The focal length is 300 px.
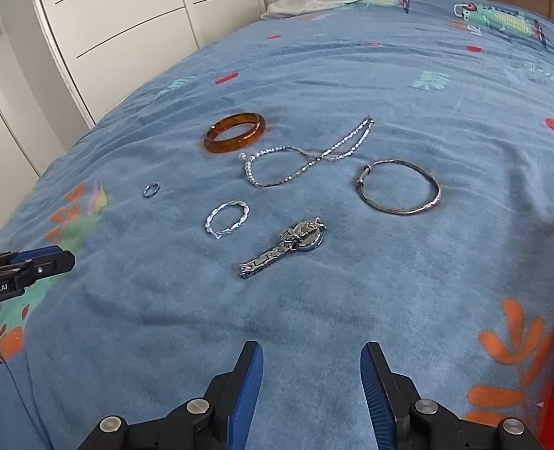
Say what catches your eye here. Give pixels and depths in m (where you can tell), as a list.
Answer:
- twisted silver ring (227, 219)
- watch (287, 245): 0.214 m
- thin metal bangle (400, 185)
- small silver ring (151, 189)
- silver chain (307, 158)
- amber bangle (235, 131)

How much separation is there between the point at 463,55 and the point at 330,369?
0.662 meters

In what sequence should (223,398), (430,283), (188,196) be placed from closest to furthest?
(223,398) < (430,283) < (188,196)

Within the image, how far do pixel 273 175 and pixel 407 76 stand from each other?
29.5cm

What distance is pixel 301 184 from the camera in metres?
0.253

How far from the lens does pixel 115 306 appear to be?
22.7 centimetres

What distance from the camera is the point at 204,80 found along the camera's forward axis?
0.543 meters

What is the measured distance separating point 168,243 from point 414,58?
510 mm

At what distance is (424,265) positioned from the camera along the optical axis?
0.563ft

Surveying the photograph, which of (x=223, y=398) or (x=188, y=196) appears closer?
(x=223, y=398)

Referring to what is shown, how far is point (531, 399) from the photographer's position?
0.097m

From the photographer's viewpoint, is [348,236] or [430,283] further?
[348,236]

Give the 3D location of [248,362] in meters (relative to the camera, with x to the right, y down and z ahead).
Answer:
(-0.011, 0.047, 0.096)

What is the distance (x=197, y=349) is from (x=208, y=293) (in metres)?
0.043

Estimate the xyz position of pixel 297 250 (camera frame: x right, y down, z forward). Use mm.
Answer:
(14, 18, 208)

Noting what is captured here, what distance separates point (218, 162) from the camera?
0.313 m

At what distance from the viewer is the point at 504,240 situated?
169mm

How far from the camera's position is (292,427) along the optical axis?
0.129 metres
